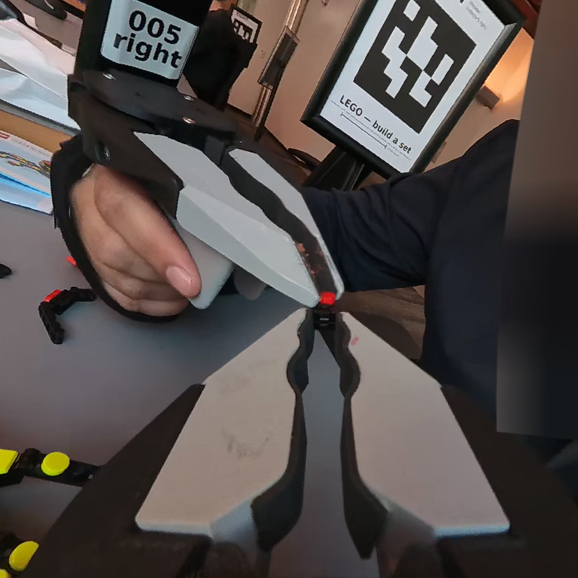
Is the surface at (463, 350) further back in the scene than the surface at (135, 63)?
yes
checking depth order, the surface at (541, 456) or the surface at (140, 489) nearer the camera?
the surface at (140, 489)
Estimate the real-world distance between the surface at (369, 512) and the surface at (541, 456). Answer in cm. Roughly is fine. Spell it out.
twenty-six centimetres
camera to the surface at (369, 512) distance pls
Answer in cm. Roughly is fine. Spell it out.
six centimetres
How far is the surface at (506, 531) from where the picture was taken? Answer in cm. Roughly is fine. Spell it out.
five centimetres
What's the z-distance of the surface at (229, 415) from the camera? Answer in cm. Roughly is fine. Spell it out.
eight centimetres
